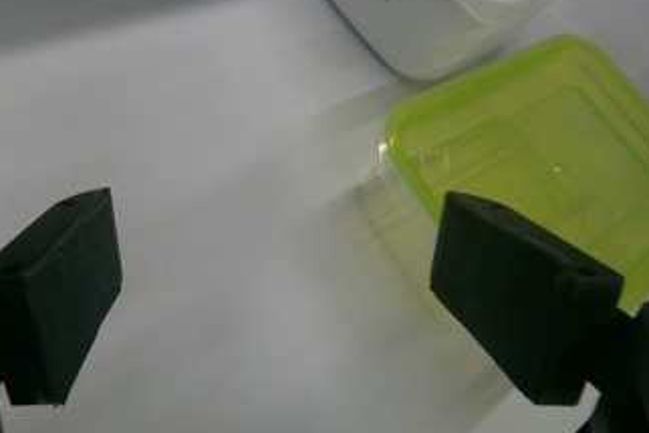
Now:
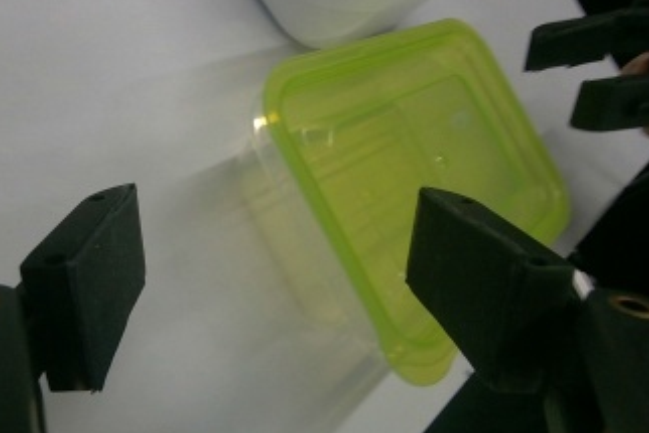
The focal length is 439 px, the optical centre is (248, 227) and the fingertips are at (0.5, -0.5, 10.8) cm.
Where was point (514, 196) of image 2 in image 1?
out of view
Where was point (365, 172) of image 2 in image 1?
[483, 186]
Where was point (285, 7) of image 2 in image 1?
[394, 49]
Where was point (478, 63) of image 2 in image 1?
[596, 71]
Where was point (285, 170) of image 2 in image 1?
[406, 190]
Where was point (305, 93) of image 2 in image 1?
[421, 123]
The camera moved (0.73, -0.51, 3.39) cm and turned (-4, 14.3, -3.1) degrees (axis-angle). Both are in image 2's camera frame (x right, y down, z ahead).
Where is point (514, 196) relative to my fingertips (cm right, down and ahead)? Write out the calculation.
Same point in image 1: out of view, so can't triangulate
Estimated depth ~ 21.5 cm
Right of the camera ~ 13.2 cm
Down from the camera ~ -1.6 cm
From the fingertips = (right, down, depth) - fingertips = (13.2, -1.6, 21.5) - (0.5, -0.5, 10.8) = (12.7, -1.1, 10.7) cm
Between the fingers? no
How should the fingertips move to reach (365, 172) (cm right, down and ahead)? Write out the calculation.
Same point in image 1: (483, 186)
Lens distortion: small
Corrected for the turn = (483, 186) rotated by (4, -14.3, 3.1) degrees = (360, 169)
Disparity in x = 360 - 365 = -5 px, too small to triangulate
Estimated depth ~ 20.9 cm
Right of the camera = (x - centre x) * depth / focal length = (365 - 248) * 20.9 / 439 = 5.6 cm
Down from the camera = (y - centre y) * depth / focal length = (172 - 227) * 20.9 / 439 = -2.6 cm
From the fingertips = (right, down, depth) - fingertips = (5.6, -2.6, 20.9) - (0.5, -0.5, 10.8) = (5.1, -2.1, 10.1) cm
Between the fingers? no
